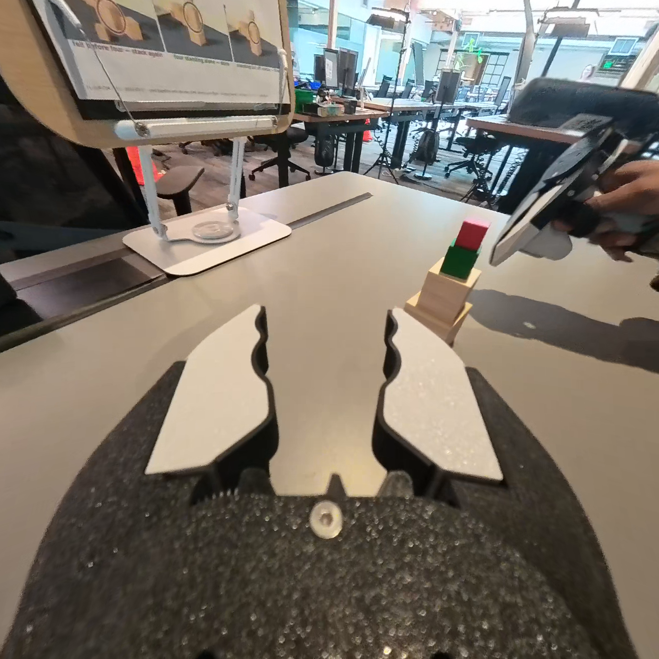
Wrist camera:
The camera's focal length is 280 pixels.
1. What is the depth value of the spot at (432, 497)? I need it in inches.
approx. 2.6 in
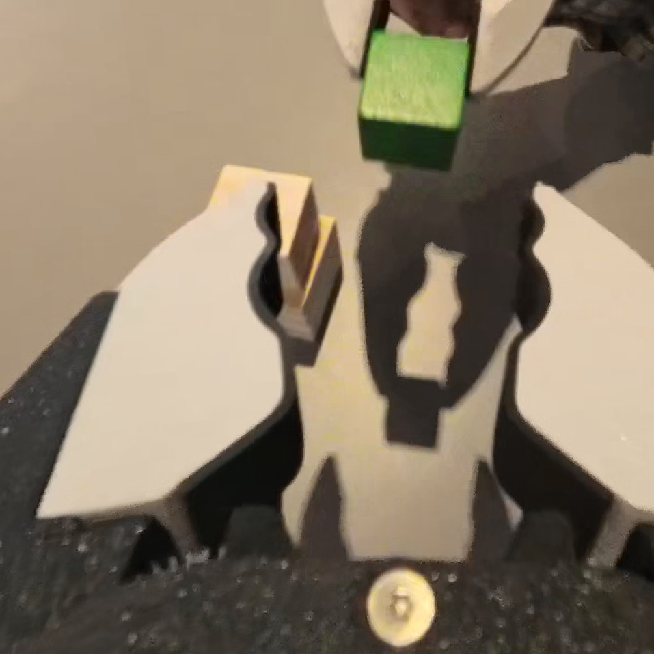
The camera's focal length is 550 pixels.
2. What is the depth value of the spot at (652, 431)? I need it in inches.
approx. 2.7 in
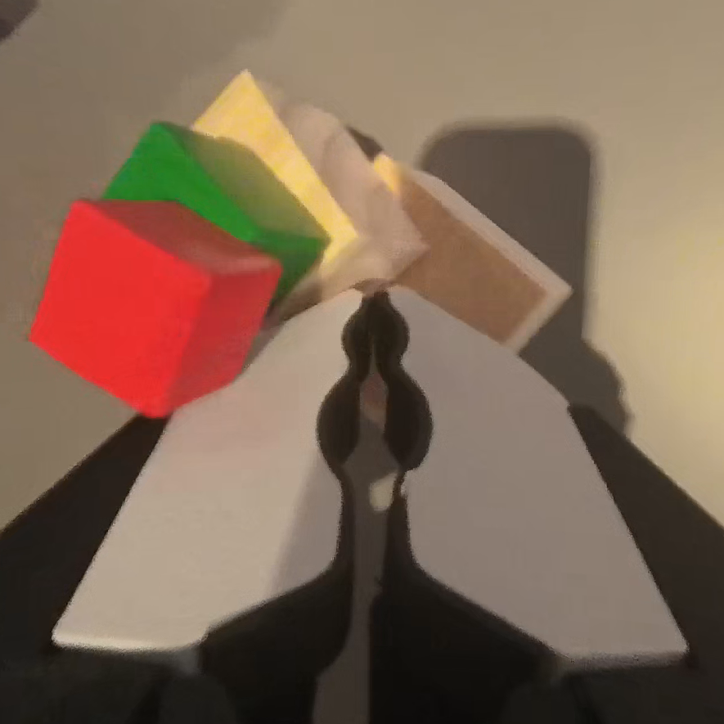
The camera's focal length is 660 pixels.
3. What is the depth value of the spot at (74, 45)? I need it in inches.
approx. 9.6 in
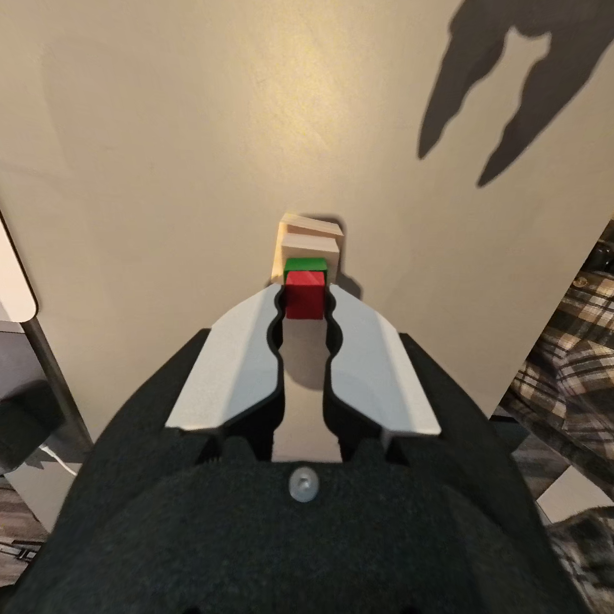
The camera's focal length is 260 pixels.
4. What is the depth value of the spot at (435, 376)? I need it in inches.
approx. 3.1 in
